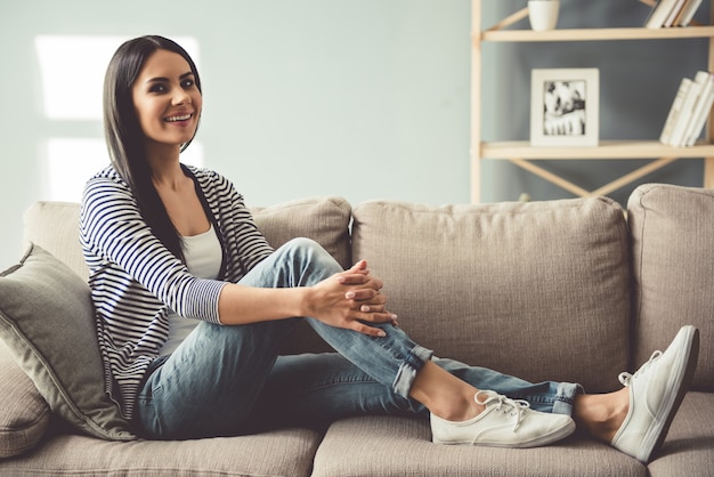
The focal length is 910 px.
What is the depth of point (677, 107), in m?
3.18
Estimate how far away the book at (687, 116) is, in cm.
312.7
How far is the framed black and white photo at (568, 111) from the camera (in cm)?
324.0
